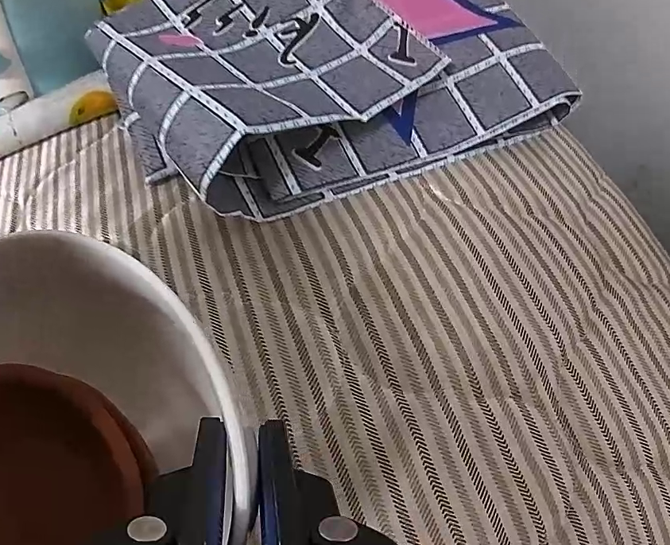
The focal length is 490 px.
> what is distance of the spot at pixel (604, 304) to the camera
It's 8.7 inches away.
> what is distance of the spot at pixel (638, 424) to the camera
It's 7.2 inches away.
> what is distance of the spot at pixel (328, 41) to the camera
It's 11.0 inches away.
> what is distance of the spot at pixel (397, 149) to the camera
It's 10.7 inches away.
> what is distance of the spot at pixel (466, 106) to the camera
It's 10.9 inches away.
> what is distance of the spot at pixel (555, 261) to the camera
It's 9.3 inches away.
